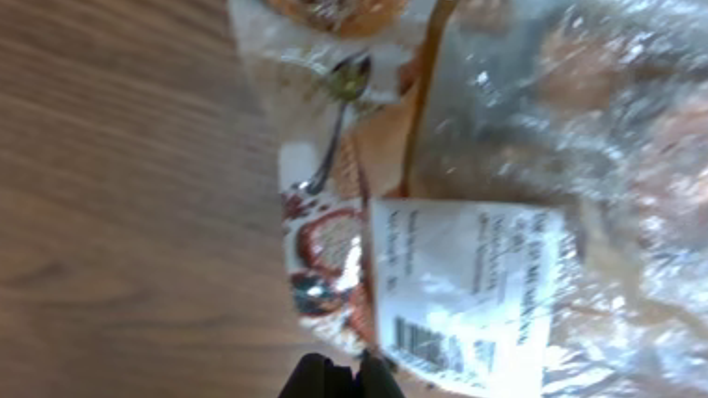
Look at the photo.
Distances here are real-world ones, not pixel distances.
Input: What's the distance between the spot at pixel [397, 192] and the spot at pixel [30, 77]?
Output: 108 millimeters
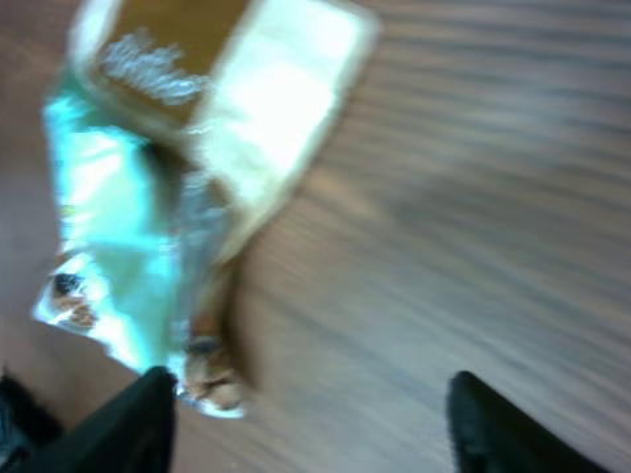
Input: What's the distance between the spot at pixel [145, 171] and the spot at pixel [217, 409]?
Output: 141 millimeters
